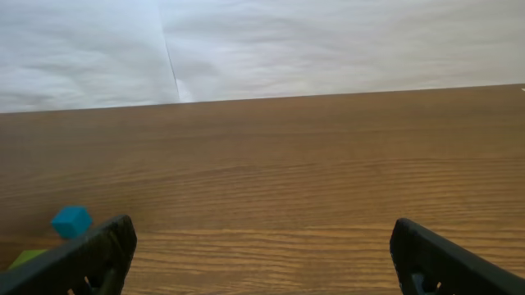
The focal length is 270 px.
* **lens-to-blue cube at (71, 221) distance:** 30.8 centimeters
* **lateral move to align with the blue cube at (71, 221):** Left: 23.1 centimeters
